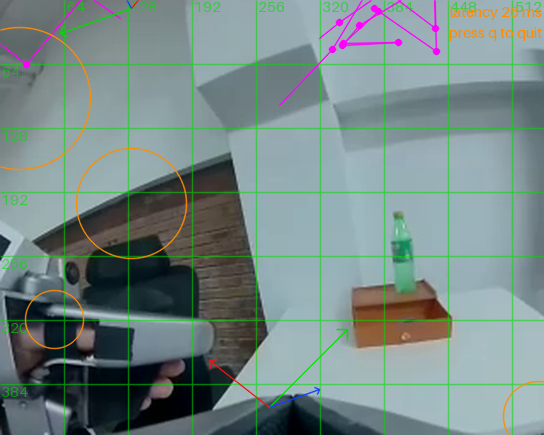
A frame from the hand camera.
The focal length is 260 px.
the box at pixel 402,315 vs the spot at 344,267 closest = the box at pixel 402,315
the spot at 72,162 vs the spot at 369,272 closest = the spot at 369,272
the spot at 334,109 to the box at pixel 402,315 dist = 71.9 centimetres
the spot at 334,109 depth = 88.8 centimetres
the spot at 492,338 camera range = 42.3 centimetres
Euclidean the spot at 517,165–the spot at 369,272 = 76.4 centimetres
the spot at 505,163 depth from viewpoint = 80.0 centimetres
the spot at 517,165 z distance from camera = 78.1 centimetres
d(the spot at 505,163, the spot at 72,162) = 227.7 centimetres
